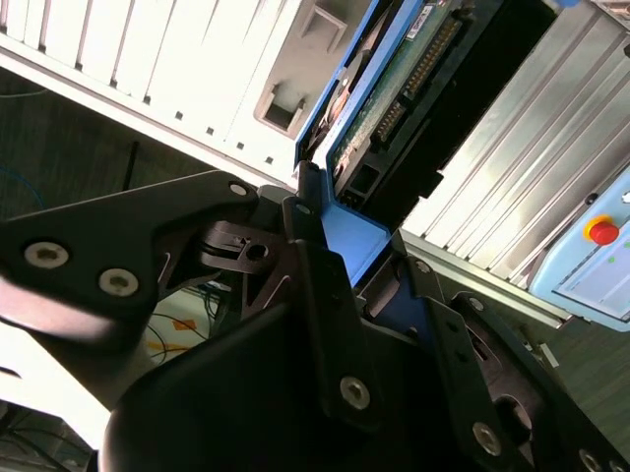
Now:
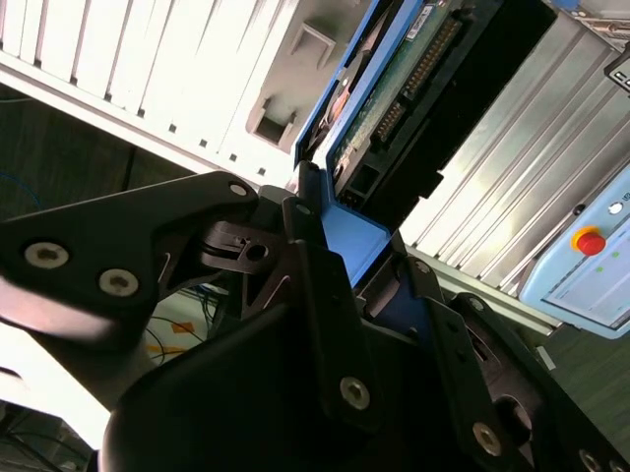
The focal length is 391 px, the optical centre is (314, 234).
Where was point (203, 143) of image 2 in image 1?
[210, 130]
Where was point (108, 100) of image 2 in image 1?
[114, 87]
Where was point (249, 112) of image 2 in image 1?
[257, 99]
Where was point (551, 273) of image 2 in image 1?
[563, 264]
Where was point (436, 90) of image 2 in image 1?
moved
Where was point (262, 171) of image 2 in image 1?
[269, 160]
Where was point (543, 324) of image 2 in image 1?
[553, 316]
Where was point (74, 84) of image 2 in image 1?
[79, 69]
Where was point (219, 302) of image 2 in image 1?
[221, 299]
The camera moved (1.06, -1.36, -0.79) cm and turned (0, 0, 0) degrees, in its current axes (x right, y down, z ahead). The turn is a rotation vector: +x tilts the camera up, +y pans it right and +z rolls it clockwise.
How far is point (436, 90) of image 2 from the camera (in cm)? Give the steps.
Match in image 1: it moved, so can't triangulate
Depth by eye ≈ 11.7 cm
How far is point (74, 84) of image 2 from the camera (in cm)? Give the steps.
Match in image 1: (79, 69)
Lens distortion: small
Without the rotation = (79, 69) rotated by (0, 0, 0) degrees = (79, 69)
Disparity in y = 69 − 84 = -15 px
Pixels from centre = 69 − 234 = -165 px
Depth = (focal length × move down − pixels from centre × move ahead) ÷ disparity = (391 × (-1.36) − (-165) × (-0.79)) ÷ (-15) = (-531.76 − 130.35) ÷ (-15) = -662.11 ÷ (-15) = 44.1 cm
